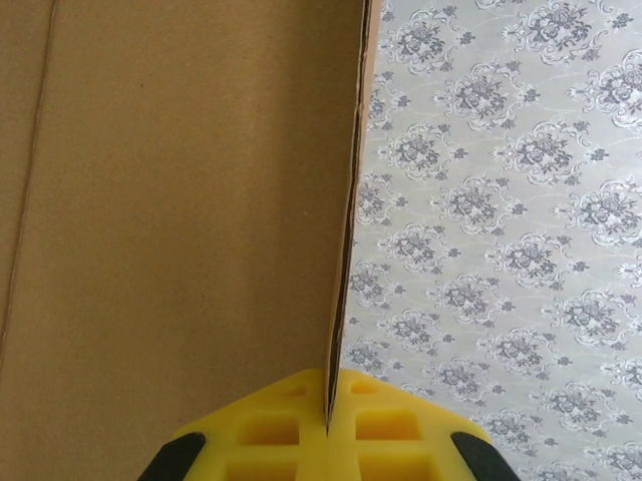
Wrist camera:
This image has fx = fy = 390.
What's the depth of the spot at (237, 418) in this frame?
Looks like 0.07 m.
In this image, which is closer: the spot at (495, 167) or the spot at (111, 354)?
The spot at (111, 354) is closer to the camera.
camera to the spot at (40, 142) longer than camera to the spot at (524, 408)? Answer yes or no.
No.
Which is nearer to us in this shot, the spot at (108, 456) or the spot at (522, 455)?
It's the spot at (108, 456).
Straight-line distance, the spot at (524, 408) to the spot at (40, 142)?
Estimated: 0.55 m.
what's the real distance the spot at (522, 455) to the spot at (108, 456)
About 0.53 m, straight-line.
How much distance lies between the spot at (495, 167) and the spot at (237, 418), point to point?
0.42 m or so.
